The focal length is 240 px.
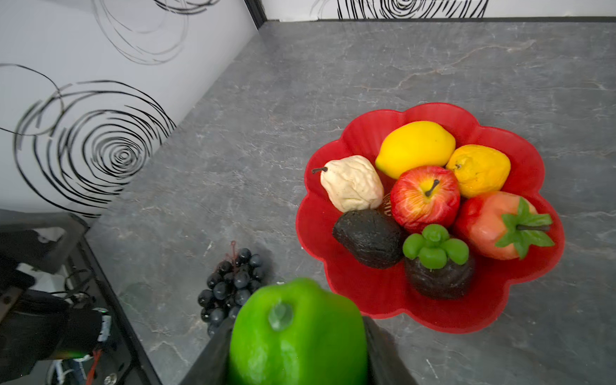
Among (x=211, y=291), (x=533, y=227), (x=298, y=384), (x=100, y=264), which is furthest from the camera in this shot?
(x=100, y=264)

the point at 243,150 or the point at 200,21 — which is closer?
the point at 243,150

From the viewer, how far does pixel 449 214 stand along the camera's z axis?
237mm

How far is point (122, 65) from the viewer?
518 millimetres

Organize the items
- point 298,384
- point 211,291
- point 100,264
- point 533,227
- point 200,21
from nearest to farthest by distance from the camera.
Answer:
1. point 298,384
2. point 533,227
3. point 211,291
4. point 100,264
5. point 200,21

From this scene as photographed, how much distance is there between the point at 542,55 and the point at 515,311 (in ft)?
1.106

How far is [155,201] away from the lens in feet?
1.573

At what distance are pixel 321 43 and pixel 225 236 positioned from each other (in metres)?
0.454

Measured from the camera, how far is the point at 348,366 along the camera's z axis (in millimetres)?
68

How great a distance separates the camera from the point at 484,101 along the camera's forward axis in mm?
347

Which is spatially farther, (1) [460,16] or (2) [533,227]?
(1) [460,16]

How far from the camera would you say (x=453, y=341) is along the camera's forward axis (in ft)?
0.778

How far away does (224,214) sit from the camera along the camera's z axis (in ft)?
1.323

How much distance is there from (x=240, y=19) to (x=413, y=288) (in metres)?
0.791

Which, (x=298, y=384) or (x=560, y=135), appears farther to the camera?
(x=560, y=135)

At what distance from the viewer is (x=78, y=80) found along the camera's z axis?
0.470 m

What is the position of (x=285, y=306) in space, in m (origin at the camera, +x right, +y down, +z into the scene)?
(-0.007, 0.032, 0.070)

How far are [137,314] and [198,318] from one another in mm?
122

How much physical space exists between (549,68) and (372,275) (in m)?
0.361

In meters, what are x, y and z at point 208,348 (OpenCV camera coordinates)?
(-0.032, 0.047, 0.073)

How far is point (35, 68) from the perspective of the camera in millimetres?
420

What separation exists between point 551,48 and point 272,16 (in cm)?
65.5

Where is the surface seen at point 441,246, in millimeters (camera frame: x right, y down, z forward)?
(118, 45, 216)
